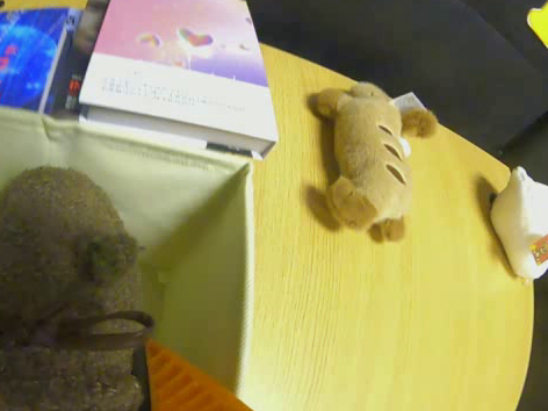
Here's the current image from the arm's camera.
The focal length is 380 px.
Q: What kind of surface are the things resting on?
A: They are on a light wood-coloured table with a curved edge.
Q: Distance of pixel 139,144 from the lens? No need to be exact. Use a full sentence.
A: The scene depth at pixel 139,144 is 16cm.
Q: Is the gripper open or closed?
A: Can't tell from this view.
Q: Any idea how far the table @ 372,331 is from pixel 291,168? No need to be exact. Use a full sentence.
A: As the crow flies, the table @ 372,331 to pixel 291,168 is 22cm.
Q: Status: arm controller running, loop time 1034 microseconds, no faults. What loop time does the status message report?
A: 1034 microseconds
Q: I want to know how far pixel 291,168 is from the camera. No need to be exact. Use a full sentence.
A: The image puts pixel 291,168 at a depth of 43cm.
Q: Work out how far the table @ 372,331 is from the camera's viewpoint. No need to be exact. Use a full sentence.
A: The image puts the table @ 372,331 at a depth of 37cm.
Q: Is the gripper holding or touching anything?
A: Nothing that can be clearly seen.
